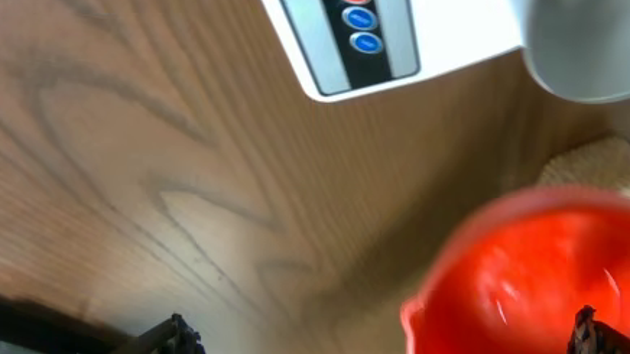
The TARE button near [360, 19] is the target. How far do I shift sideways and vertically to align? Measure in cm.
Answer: left: 1.1 cm / up: 4.4 cm
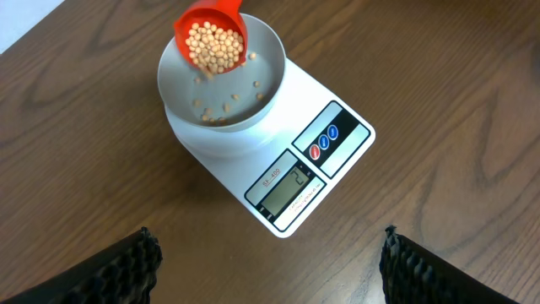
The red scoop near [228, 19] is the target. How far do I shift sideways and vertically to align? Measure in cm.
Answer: left: 3.6 cm / up: 7.1 cm
